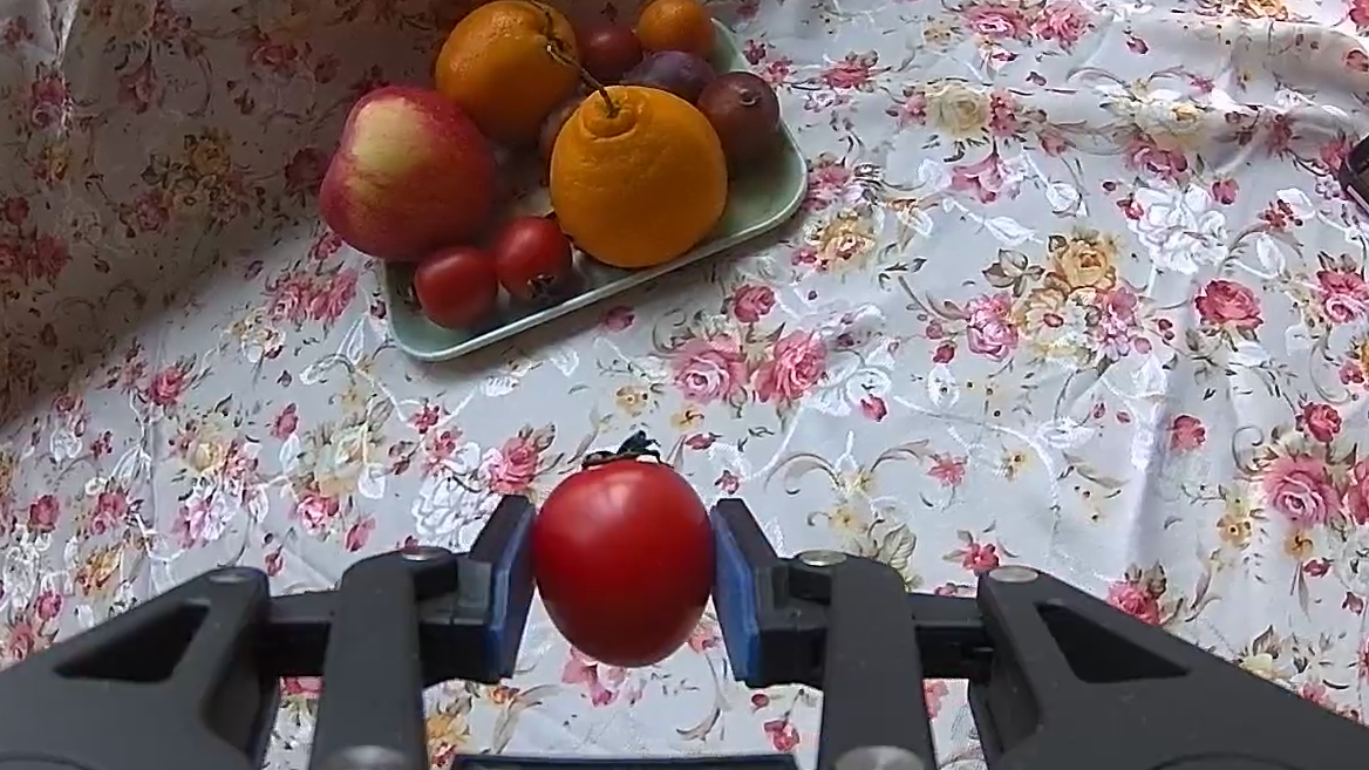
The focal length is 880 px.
In a swap of the orange fruit seen at (640, 172) and the apple seen at (406, 189), is the apple seen at (406, 189)'s trip across the image toward the left or right?
(A) left (B) right
B
A tight bounding box around the cherry tomato seen at (620, 538) must grow to also include the apple seen at (406, 189). Which side edge has to be pushed outward, the right or left one?
(A) left (B) right
A
If the photo were flipped upside down, which of the apple seen at (406, 189) or the cherry tomato seen at (620, 538) would end up nearer the top edge?
(A) the cherry tomato (B) the apple
A
